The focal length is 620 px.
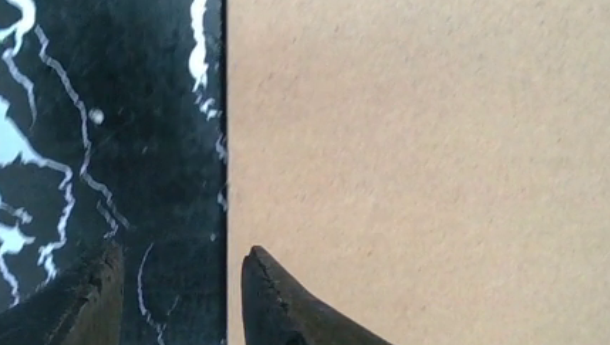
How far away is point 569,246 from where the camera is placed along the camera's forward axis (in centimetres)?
20.8

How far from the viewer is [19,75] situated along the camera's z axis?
0.136 meters

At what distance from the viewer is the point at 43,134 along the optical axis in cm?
14.5

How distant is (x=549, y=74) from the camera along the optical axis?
0.564 ft

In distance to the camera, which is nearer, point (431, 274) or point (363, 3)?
point (363, 3)

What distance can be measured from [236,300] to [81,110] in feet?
0.253

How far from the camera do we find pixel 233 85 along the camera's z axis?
0.150 m

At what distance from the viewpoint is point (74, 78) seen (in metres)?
0.140

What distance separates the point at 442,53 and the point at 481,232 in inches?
2.41

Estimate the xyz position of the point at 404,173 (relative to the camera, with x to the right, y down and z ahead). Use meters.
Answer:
(0.026, 0.000, 0.177)

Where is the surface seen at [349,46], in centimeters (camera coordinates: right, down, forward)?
(1.0, -3.0, 15.3)

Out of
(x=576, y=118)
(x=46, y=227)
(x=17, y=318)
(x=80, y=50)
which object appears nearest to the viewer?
(x=17, y=318)

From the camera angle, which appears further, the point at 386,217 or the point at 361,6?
the point at 386,217

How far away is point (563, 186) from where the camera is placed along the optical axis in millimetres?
194

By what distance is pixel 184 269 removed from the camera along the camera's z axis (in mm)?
178

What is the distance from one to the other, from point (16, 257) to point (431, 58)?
0.401 feet

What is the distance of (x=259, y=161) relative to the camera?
162 millimetres

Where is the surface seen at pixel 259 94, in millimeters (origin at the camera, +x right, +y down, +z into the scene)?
(-12, -19, 153)

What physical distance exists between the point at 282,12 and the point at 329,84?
23 millimetres

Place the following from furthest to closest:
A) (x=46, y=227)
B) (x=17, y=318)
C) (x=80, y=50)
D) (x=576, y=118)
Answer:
(x=576, y=118), (x=46, y=227), (x=80, y=50), (x=17, y=318)

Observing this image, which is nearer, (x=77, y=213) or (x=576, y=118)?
(x=77, y=213)

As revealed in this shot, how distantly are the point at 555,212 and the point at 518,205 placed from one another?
1.3 cm

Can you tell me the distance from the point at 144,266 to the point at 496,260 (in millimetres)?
108
